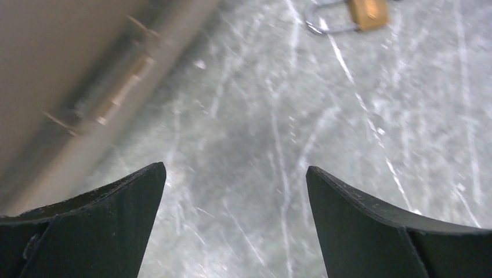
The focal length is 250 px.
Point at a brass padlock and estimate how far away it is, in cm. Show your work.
Pixel: (369, 11)
Endpoints: (305, 17), (389, 17)
Apparent span = 389 − 305 = 84 px
Real span ≈ 11.5 cm
Depth = focal length × real span ÷ apparent span = 250 × 11.5 ÷ 84 = 34.2 cm
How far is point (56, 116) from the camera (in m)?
0.186
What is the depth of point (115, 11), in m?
0.172
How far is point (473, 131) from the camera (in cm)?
36.1
